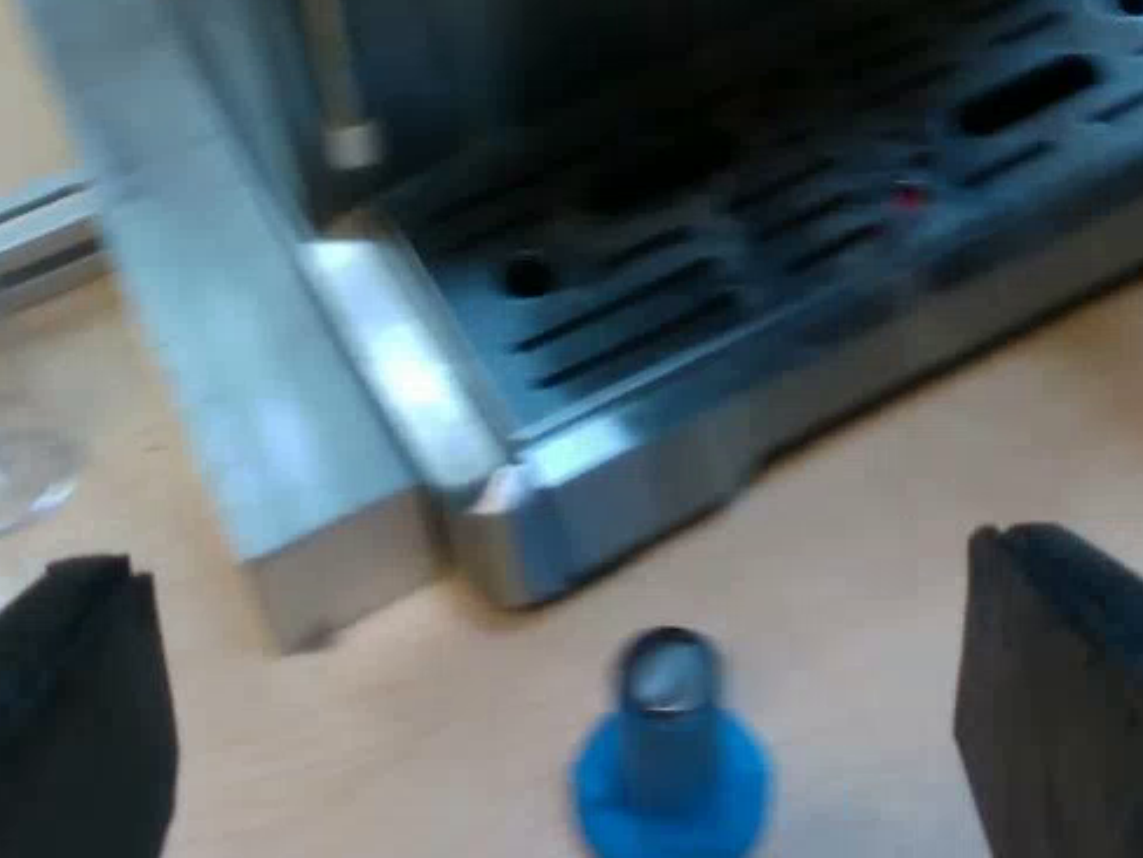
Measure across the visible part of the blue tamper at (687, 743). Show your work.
Real span ~ 4.3 cm
Edge pixels: (589, 743), (755, 743)
Apparent span = 755 - 589 = 166 px
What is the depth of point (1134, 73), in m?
0.449
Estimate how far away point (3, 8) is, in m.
0.648
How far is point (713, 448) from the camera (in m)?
0.398
